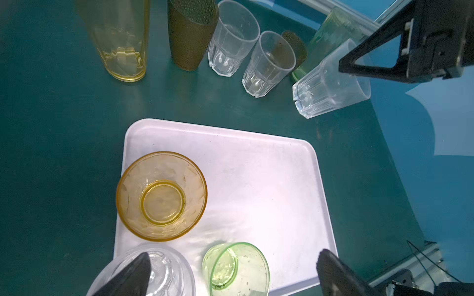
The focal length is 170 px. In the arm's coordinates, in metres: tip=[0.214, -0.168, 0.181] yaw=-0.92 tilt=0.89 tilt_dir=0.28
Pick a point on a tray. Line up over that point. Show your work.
Tray: pixel (267, 207)
Where the gripper would land: (184, 239)
Gap right in the picture ≈ 0.144 m
Gap up in the picture ≈ 0.045 m
Picture right, in the arm's axes = (cos(yaw), sin(yaw)) = (cos(-0.92), sin(-0.92)) = (0.606, -0.796)
Picture up, in the arm's axes = (-sin(yaw), cos(yaw)) = (0.796, 0.606)
Move = gap right × picture right + gap up × picture up = 0.144 × (0.606, -0.796) + 0.045 × (0.796, 0.606) = (0.123, -0.087) m
Target = tip + move = (0.214, -0.168) + (0.123, -0.087) = (0.337, -0.255) m
Length of the move = √(0.123² + (-0.087)²) = 0.151 m
Lined up before moving (within 0.02 m)? 0.151 ≥ 0.02, so no
